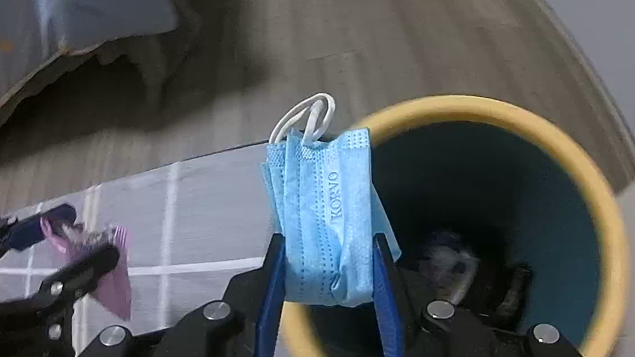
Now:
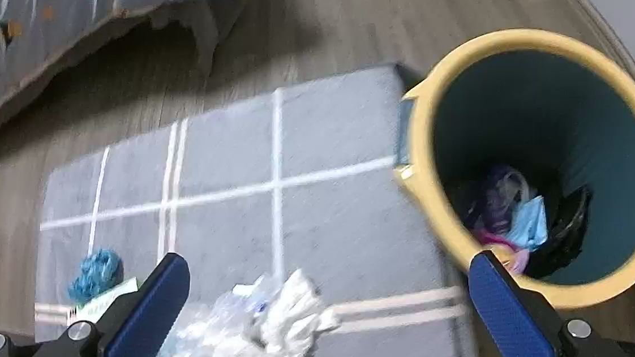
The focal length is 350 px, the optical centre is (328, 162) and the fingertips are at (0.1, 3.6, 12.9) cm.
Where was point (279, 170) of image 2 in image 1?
[169, 255]
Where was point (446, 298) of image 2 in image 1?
out of view
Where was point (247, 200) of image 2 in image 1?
[139, 282]
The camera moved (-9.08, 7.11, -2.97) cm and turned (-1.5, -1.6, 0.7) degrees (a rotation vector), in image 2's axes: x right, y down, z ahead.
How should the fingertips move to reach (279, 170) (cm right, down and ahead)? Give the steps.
Same point in image 1: (169, 255)
Lens distortion: too large to triangulate
Depth ≈ 32.2 cm
Right of the camera = (x - centre x) × depth / focal length = (279 - 328) × 32.2 / 350 = -4.5 cm
Down from the camera = (y - centre y) × depth / focal length = (170 - 162) × 32.2 / 350 = 0.7 cm
Offset = (right, down, depth) - fingertips = (-4.5, 0.7, 32.2) - (0.1, 3.6, 12.9) = (-4.6, -2.9, 19.3) cm
Between the fingers? no
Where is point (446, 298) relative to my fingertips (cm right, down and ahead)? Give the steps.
Same point in image 1: out of view, so can't triangulate
Depth ≈ 23.6 cm
Right of the camera ≈ 8.8 cm
Down from the camera ≈ 10.1 cm
Offset = (right, down, depth) - fingertips = (8.8, 10.1, 23.6) - (0.1, 3.6, 12.9) = (8.7, 6.5, 10.7) cm
Between the fingers? no
